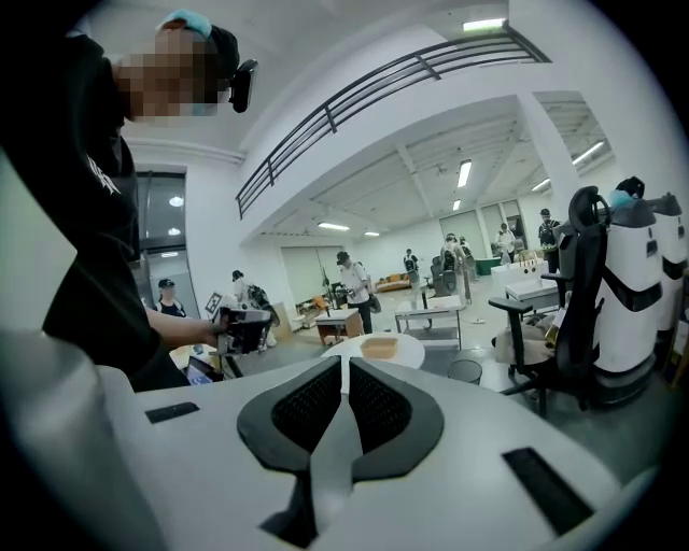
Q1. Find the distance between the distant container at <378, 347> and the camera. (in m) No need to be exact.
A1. 0.68

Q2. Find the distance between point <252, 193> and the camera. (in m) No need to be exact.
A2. 3.12

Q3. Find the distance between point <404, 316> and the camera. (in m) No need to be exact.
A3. 1.73

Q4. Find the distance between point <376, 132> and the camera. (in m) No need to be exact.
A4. 1.44

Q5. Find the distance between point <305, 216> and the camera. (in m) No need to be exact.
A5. 3.80

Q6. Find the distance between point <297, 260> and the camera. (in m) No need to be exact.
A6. 5.13

